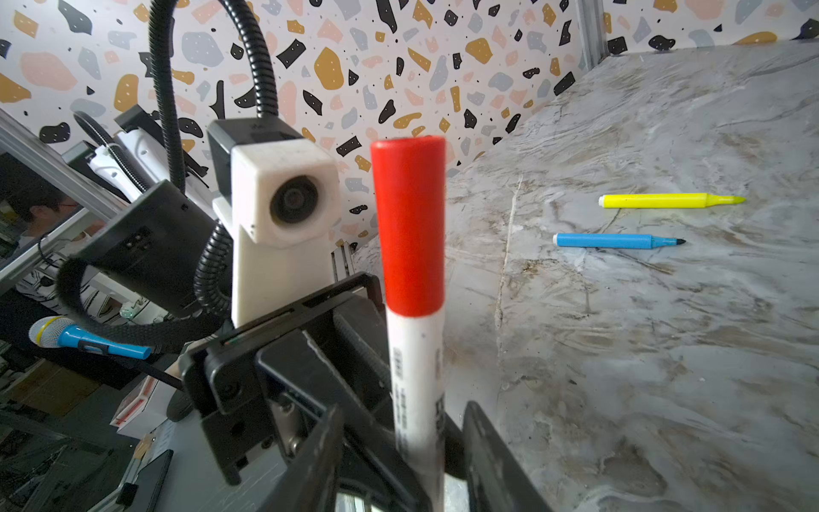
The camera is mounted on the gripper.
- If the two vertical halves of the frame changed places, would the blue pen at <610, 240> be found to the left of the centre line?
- yes
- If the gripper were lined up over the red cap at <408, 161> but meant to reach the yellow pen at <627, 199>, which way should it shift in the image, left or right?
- right
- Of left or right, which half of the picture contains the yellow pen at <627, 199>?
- right
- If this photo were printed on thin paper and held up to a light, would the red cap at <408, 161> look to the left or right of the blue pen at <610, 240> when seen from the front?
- left
